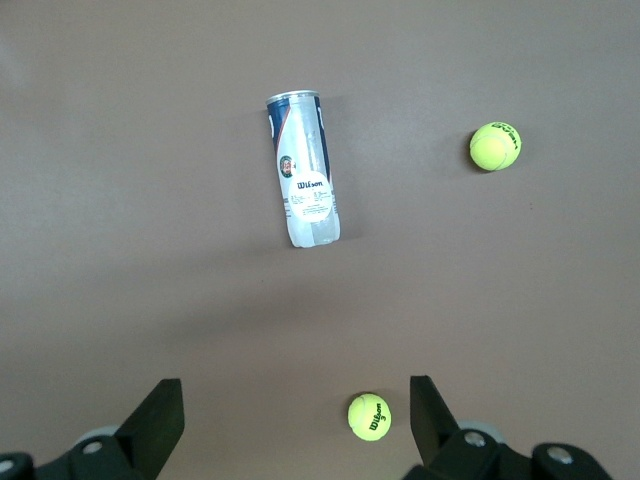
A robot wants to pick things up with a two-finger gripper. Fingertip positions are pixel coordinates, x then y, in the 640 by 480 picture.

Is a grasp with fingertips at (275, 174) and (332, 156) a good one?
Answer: Yes

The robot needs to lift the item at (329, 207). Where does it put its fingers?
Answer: [[273, 176], [335, 166]]

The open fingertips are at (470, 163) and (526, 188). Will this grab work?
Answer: No

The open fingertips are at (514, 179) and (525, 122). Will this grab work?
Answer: No

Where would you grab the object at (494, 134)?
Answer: [[487, 116], [496, 177]]

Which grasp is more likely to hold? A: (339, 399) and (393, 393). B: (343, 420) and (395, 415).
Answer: B

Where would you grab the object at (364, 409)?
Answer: [[342, 418], [396, 411]]

